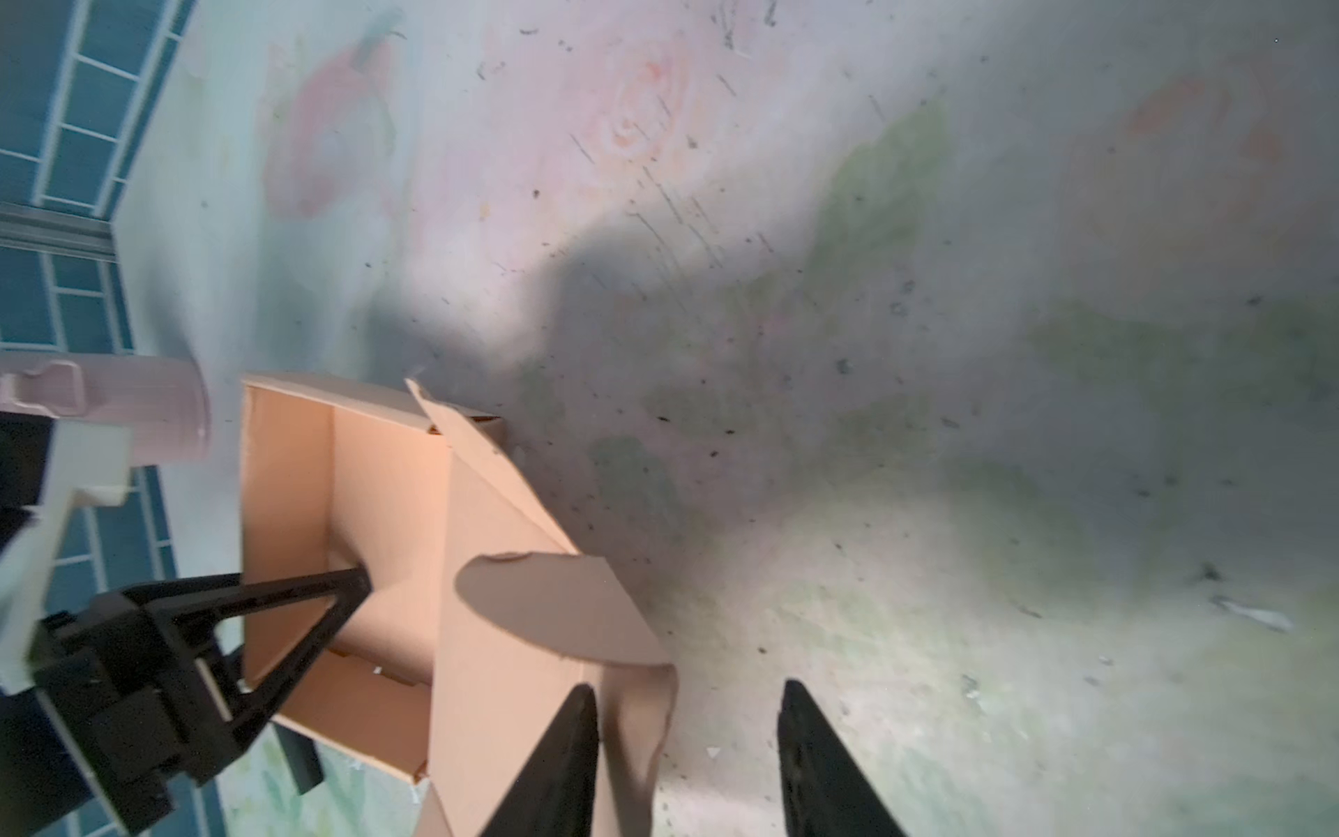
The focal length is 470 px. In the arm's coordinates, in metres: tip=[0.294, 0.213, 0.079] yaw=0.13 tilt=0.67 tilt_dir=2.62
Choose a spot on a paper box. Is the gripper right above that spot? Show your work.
Paper box: pixel (383, 483)
Where the gripper would land: (679, 703)
Gap right in the picture: about -0.196 m
Gap up in the picture: about 0.016 m
Picture right, in the arm's axes = (cos(yaw), sin(yaw)) = (cos(0.13), sin(0.13)) = (0.992, 0.130)
Picture up, in the arm's axes = (-sin(yaw), cos(yaw)) = (-0.130, 0.992)
Move = gap right * picture right + gap up * picture up = -0.196 * (0.992, 0.130) + 0.016 * (-0.130, 0.992) = (-0.197, -0.010) m
New position = tip + move = (0.294, 0.213) + (-0.197, -0.010) = (0.097, 0.203) m
Distance to move = sqrt((-0.197)^2 + (-0.010)^2) = 0.197 m
Lined up (within 0.02 m)? 0.197 >= 0.02, so no
